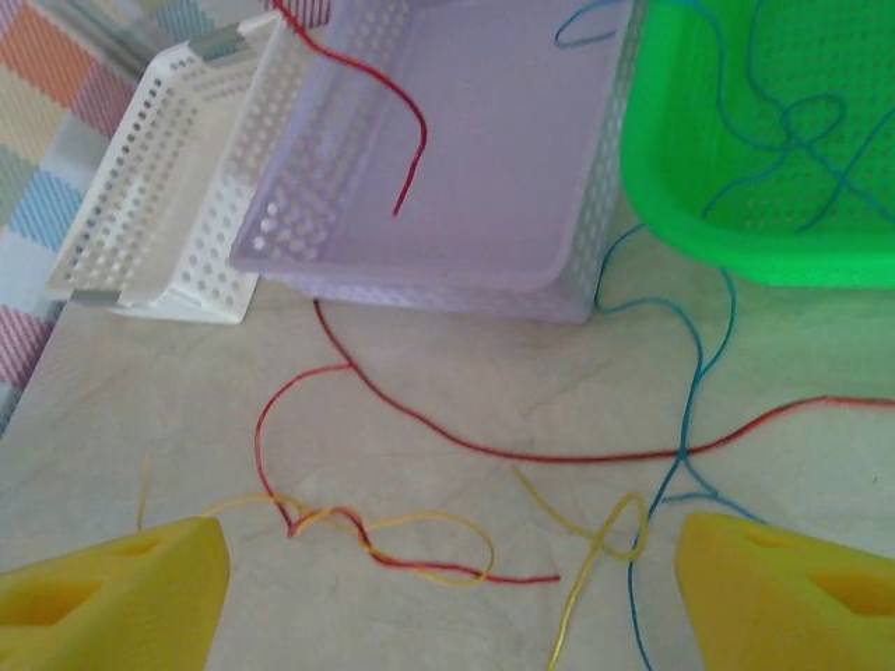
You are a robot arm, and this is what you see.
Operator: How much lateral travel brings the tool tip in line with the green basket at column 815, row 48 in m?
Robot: right by 0.220
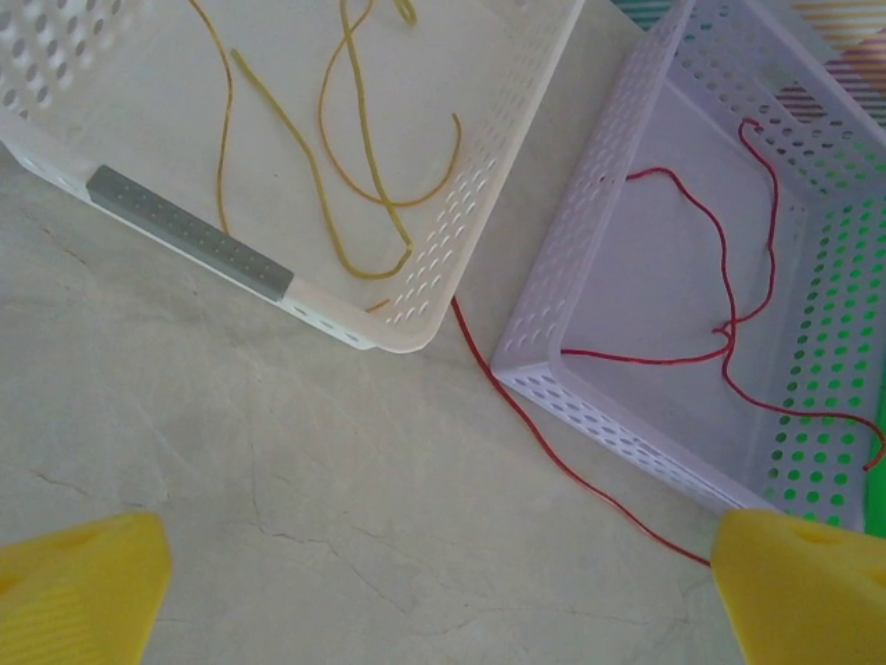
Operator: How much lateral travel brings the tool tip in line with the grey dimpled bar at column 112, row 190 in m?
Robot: left by 0.119
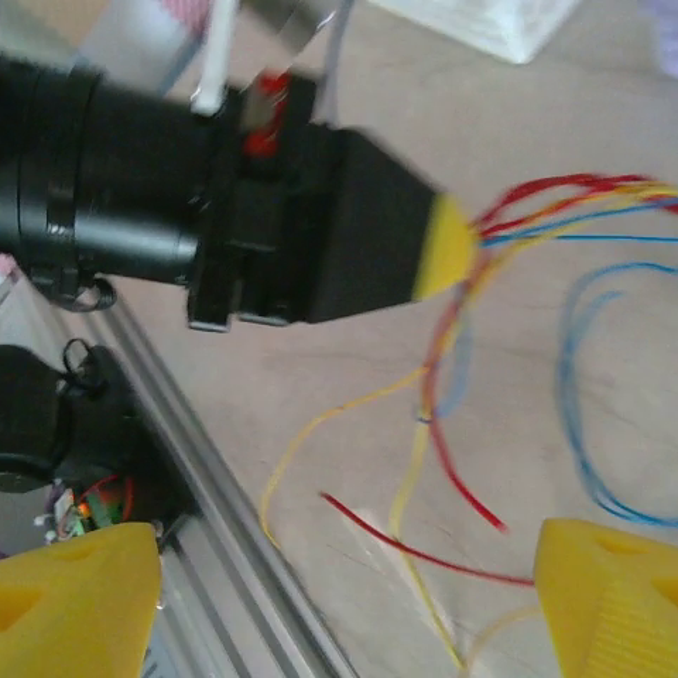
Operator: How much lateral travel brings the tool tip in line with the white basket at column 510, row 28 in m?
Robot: right by 0.101
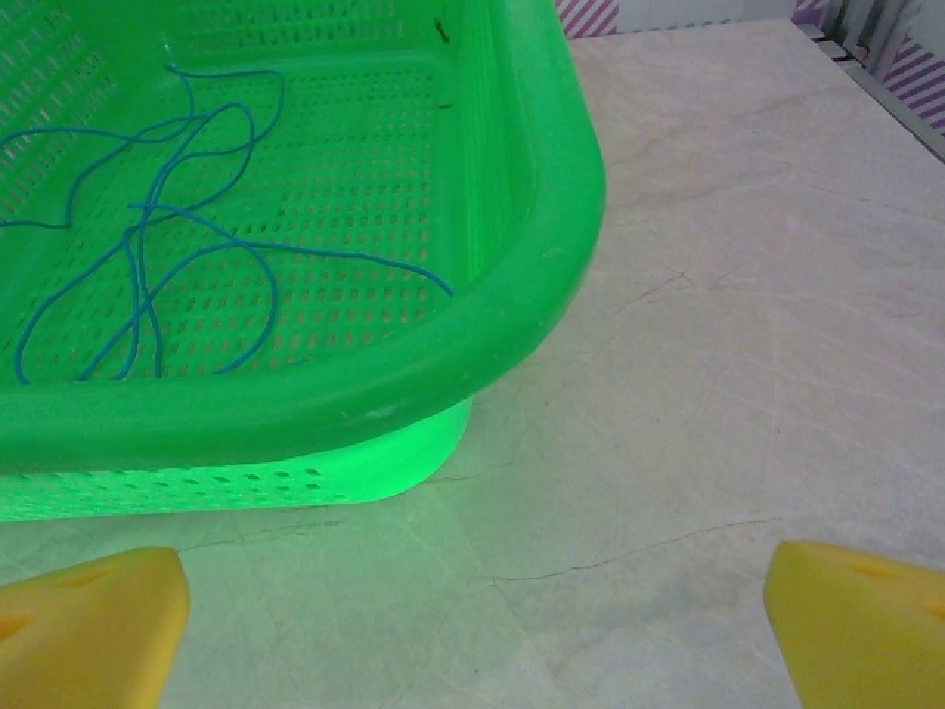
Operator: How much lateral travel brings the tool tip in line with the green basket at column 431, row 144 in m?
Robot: left by 0.020
